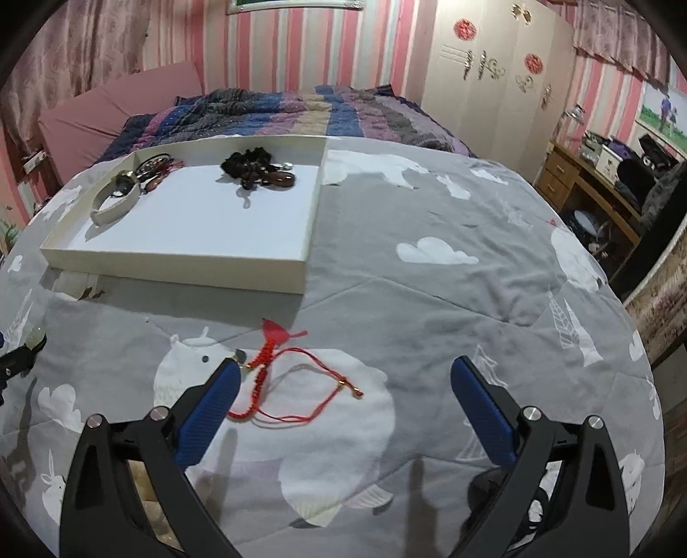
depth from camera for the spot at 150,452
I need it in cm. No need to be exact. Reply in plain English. The distance from the camera to the spot at 150,452 is 4 cm.
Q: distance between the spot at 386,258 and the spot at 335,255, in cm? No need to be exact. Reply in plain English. Measured in 3D, the distance from the spot at 386,258 to the spot at 335,255 is 4 cm.
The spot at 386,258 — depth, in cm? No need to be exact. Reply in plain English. Measured from the camera, the spot at 386,258 is 22 cm away.
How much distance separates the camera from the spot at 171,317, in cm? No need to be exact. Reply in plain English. The camera is separated from the spot at 171,317 by 16 cm.
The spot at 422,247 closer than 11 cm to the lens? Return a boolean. False
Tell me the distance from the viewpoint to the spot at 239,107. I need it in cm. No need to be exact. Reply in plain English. From where the picture was taken, the spot at 239,107 is about 130 cm away.
